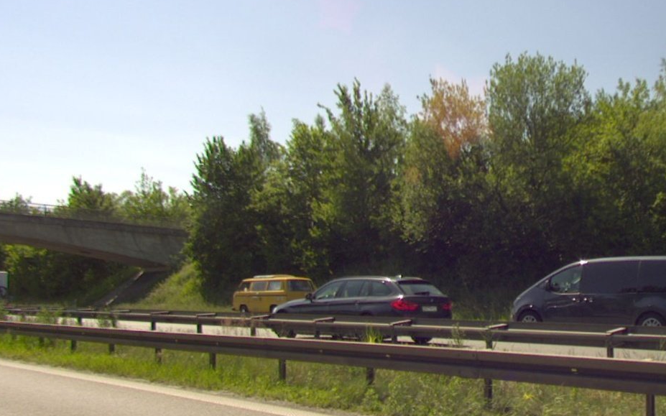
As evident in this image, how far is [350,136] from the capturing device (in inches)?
1883

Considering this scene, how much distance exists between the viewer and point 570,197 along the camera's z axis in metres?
33.6

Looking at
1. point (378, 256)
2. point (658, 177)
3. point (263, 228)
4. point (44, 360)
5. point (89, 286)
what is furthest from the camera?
point (89, 286)

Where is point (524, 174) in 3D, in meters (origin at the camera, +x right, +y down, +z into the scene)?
(9.10, -1.60, 33.47)

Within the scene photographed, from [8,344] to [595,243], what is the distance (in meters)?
24.7

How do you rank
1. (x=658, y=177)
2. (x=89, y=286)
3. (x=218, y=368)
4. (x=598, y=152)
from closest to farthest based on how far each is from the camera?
1. (x=218, y=368)
2. (x=658, y=177)
3. (x=598, y=152)
4. (x=89, y=286)

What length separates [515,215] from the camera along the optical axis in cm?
3268

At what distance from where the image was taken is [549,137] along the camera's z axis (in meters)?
35.0

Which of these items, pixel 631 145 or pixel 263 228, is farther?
pixel 263 228

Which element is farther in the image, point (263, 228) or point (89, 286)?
point (89, 286)

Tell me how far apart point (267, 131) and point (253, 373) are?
54615 mm

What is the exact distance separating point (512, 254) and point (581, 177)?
5.24 metres

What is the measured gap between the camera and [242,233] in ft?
183

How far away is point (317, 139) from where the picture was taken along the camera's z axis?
56.4 m

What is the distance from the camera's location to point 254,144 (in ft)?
215

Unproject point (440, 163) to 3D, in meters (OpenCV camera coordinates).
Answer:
(5.68, -2.28, 37.70)

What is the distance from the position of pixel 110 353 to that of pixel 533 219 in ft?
74.4

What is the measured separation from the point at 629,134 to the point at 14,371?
88.5 feet

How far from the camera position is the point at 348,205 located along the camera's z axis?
48.2 m

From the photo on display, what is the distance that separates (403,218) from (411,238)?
4.32ft

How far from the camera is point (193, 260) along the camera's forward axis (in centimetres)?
6068

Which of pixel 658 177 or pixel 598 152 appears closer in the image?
pixel 658 177

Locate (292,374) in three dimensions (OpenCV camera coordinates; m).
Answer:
(-0.61, 2.54, 11.29)
